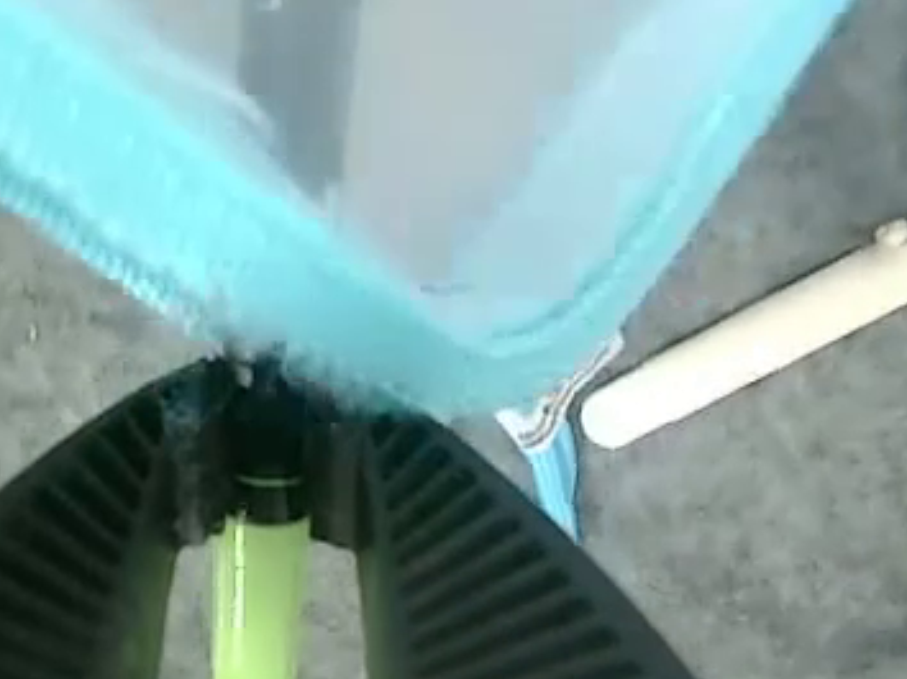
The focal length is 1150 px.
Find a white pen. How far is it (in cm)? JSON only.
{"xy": [892, 295], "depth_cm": 20.5}
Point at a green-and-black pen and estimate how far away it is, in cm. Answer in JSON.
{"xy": [257, 616], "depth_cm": 13.3}
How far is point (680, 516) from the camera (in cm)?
23.5
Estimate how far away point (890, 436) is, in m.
0.23
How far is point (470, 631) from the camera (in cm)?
9.3
